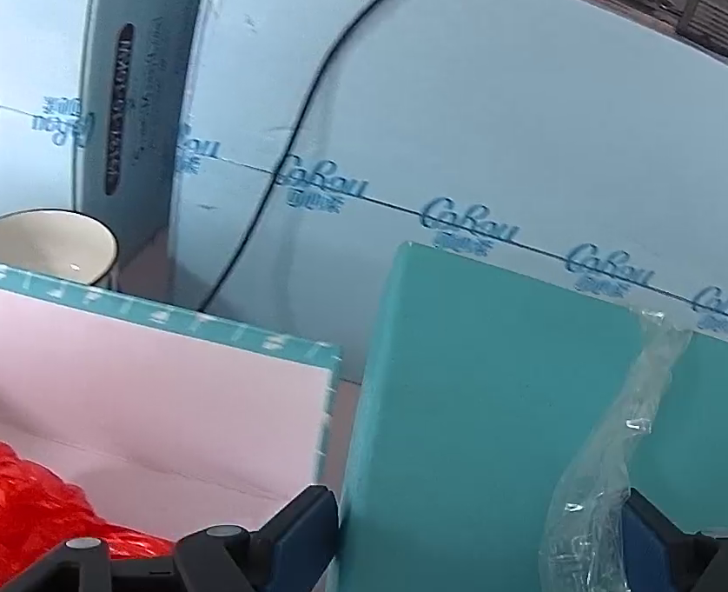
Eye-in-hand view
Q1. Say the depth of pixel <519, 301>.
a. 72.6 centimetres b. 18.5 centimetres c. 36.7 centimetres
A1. b

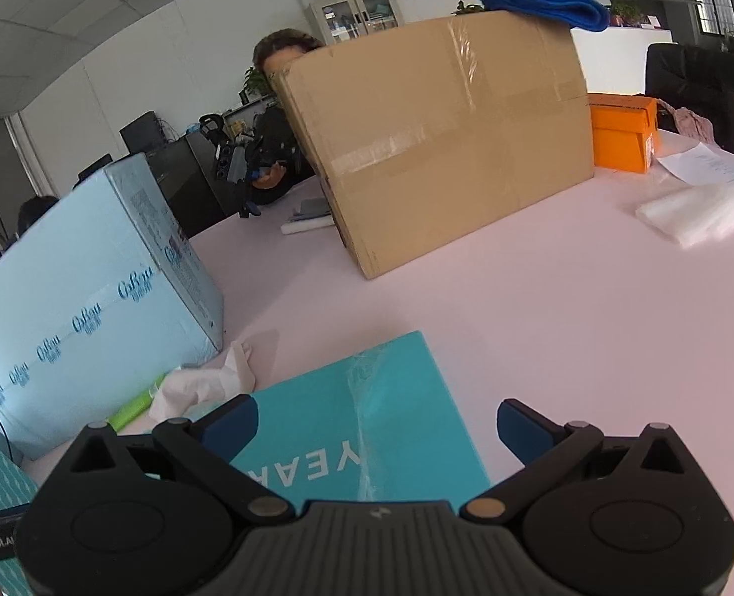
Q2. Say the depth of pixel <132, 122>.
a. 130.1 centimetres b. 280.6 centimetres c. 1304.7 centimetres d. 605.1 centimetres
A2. b

